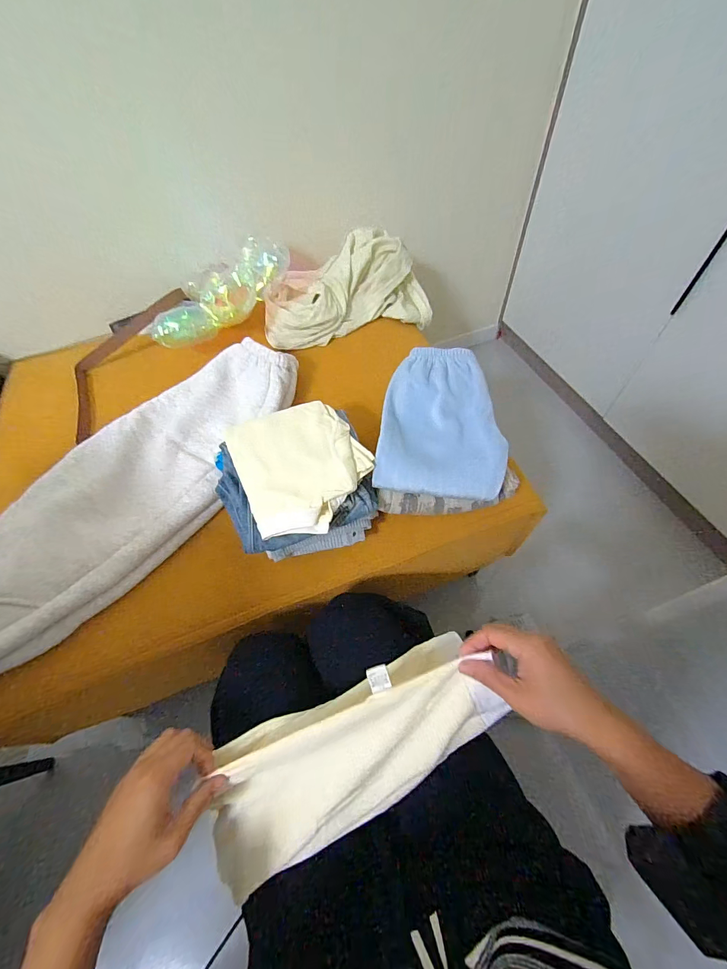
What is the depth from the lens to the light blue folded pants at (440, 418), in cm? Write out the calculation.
Edge pixels: (464, 348), (464, 509)
Actual size parallel to the image plane ~ 23.2 cm
Size in pixels = 509 - 348 = 161 px
Focal length ~ 380 px
Depth = focal length * actual size / size in pixels = 380 * 23.2 / 161 = 54.8 cm
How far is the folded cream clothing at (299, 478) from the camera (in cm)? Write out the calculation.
Edge pixels: (248, 503), (374, 455)
Actual size parallel to the image plane ~ 17.5 cm
Size in pixels = sqrt((374 - 248)**2 + (503 - 455)**2) = 135 px
Depth = focal length * actual size / size in pixels = 380 * 17.5 / 135 = 49.3 cm
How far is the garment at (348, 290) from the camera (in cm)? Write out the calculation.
Edge pixels: (264, 326), (428, 299)
Actual size parallel to the image plane ~ 33.8 cm
Size in pixels = sqrt((428 - 264)**2 + (326 - 299)**2) = 166 px
Depth = focal length * actual size / size in pixels = 380 * 33.8 / 166 = 77.4 cm
